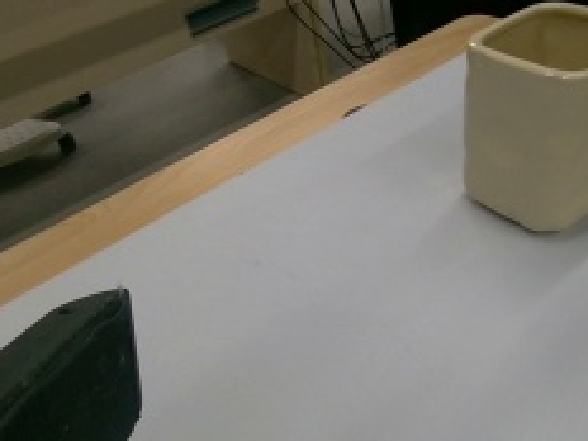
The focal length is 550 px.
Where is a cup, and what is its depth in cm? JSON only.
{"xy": [556, 110], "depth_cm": 27.7}
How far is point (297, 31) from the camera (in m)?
1.548
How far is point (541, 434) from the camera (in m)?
0.251
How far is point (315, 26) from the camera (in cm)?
151.3
